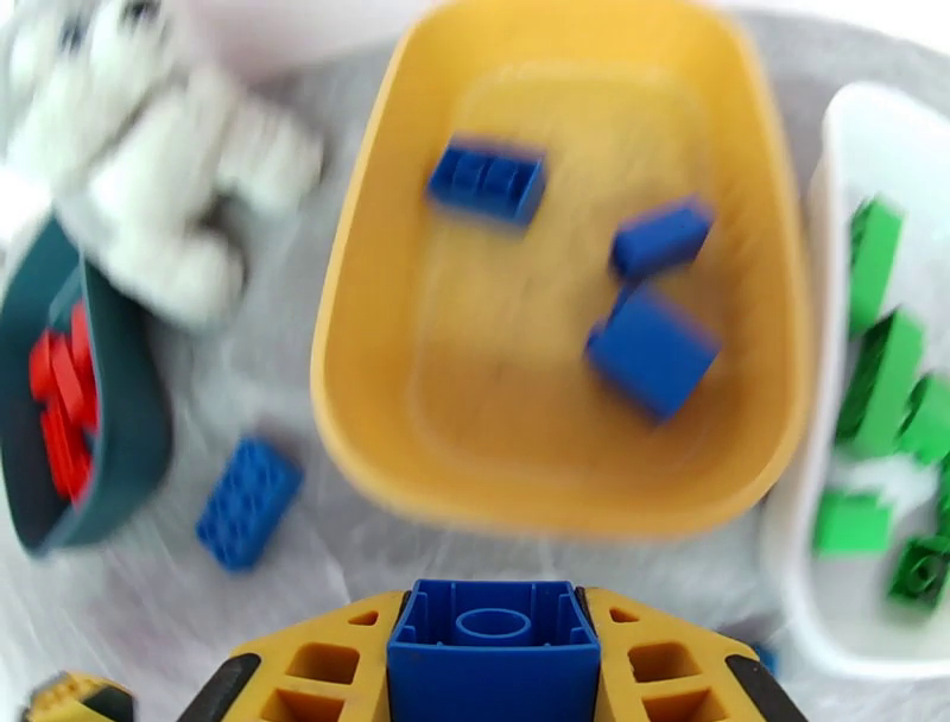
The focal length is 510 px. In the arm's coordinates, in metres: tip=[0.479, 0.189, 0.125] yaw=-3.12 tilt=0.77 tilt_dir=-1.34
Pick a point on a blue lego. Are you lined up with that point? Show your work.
Blue lego: pixel (480, 650)
Where the gripper would land if lowered vertically: (498, 614)
Offset right in the picture ≈ 0.004 m
Offset up in the picture ≈ 0.003 m
Picture right, in the arm's axes = (cos(yaw), sin(yaw)) = (cos(-3.12), sin(-3.12)) = (-1.000, -0.022)
Picture up, in the arm's axes = (-sin(yaw), cos(yaw)) = (0.022, -1.000)
Move = offset right × picture right + offset up × picture up = 0.004 × (-1.000, -0.022) + 0.003 × (0.022, -1.000) = (-0.004, -0.003) m
Target = tip + move = (0.479, 0.189) + (-0.004, -0.003) = (0.475, 0.186) m
Length of the move = √((-0.004)² + (-0.003)²) = 0.005 m
Lined up (within 0.02 m)? 0.005 < 0.02, so yes
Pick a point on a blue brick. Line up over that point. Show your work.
Blue brick: pixel (647, 349)
Where the gripper would land if lowered vertically: (498, 614)
Offset right in the picture ≈ 0.041 m
Offset up in the picture ≈ 0.074 m
Picture right, in the arm's axes = (cos(yaw), sin(yaw)) = (cos(-3.12), sin(-3.12)) = (-1.000, -0.022)
Picture up, in the arm's axes = (-sin(yaw), cos(yaw)) = (0.022, -1.000)
Move = offset right × picture right + offset up × picture up = 0.041 × (-1.000, -0.022) + 0.074 × (0.022, -1.000) = (-0.039, -0.075) m
Target = tip + move = (0.479, 0.189) + (-0.039, -0.075) = (0.440, 0.114) m
Length of the move = √((-0.039)² + (-0.075)²) = 0.085 m
Lined up before moving (within 0.02 m)? 0.085 ≥ 0.02, so no
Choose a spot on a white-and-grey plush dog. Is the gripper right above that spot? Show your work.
White-and-grey plush dog: pixel (137, 137)
Where the gripper would land if lowered vertically: (498, 614)
Offset right in the picture ≈ -0.160 m
Offset up in the picture ≈ 0.167 m
Picture right, in the arm's axes = (cos(yaw), sin(yaw)) = (cos(-3.12), sin(-3.12)) = (-1.000, -0.022)
Picture up, in the arm's axes = (-sin(yaw), cos(yaw)) = (0.022, -1.000)
Move = offset right × picture right + offset up × picture up = -0.160 × (-1.000, -0.022) + 0.167 × (0.022, -1.000) = (0.164, -0.163) m
Target = tip + move = (0.479, 0.189) + (0.164, -0.163) = (0.643, 0.026) m
Length of the move = √(0.164² + (-0.163)²) = 0.231 m
Lined up (within 0.02 m)? 0.231 ≥ 0.02, so no
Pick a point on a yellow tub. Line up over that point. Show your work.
Yellow tub: pixel (463, 410)
Where the gripper would land if lowered vertically: (498, 614)
Offset right in the picture ≈ -0.034 m
Offset up in the picture ≈ 0.062 m
Picture right, in the arm's axes = (cos(yaw), sin(yaw)) = (cos(-3.12), sin(-3.12)) = (-1.000, -0.022)
Picture up, in the arm's axes = (-sin(yaw), cos(yaw)) = (0.022, -1.000)
Move = offset right × picture right + offset up × picture up = -0.034 × (-1.000, -0.022) + 0.062 × (0.022, -1.000) = (0.035, -0.061) m
Target = tip + move = (0.479, 0.189) + (0.035, -0.061) = (0.514, 0.128) m
Length of the move = √(0.035² + (-0.061)²) = 0.070 m
Lined up before moving (within 0.02 m)? 0.070 ≥ 0.02, so no
